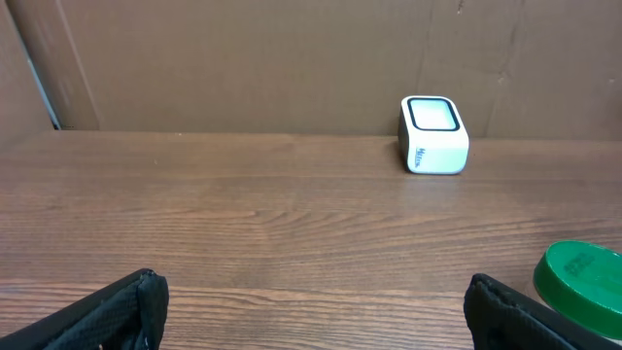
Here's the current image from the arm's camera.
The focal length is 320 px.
> If a flash went off at the camera, which object would its light reach first, the green screw lid or the white barcode scanner?
a) the green screw lid
b) the white barcode scanner
a
> If you kept only the pixel columns with index above width / 2, would the green screw lid still be visible?
a) no
b) yes
b
> Sweeping a ruler's edge top-to-bottom across the picture, which object does it meet first, the white barcode scanner or the green screw lid?
a) the white barcode scanner
b) the green screw lid
a
> In a depth map where nearer surfaces are rendered brighter, which of the white barcode scanner or the green screw lid would appear brighter?
a) the white barcode scanner
b) the green screw lid
b
> Would a small move of the gripper to the camera's right take it farther from the white barcode scanner?
a) yes
b) no
b
> Which of the image's two halves, right or left, should you print if you want the white barcode scanner in the print?
a) left
b) right
b
